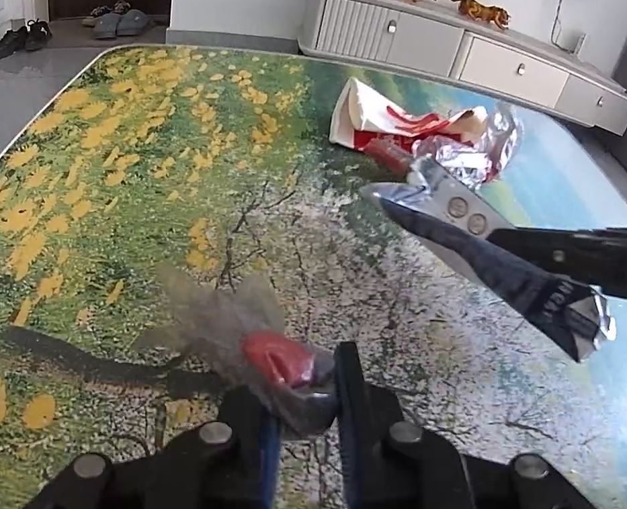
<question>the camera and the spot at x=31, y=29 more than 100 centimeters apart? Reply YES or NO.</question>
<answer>YES</answer>
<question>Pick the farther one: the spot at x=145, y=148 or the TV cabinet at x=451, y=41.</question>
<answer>the TV cabinet at x=451, y=41</answer>
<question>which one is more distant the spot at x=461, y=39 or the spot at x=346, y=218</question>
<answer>the spot at x=461, y=39</answer>
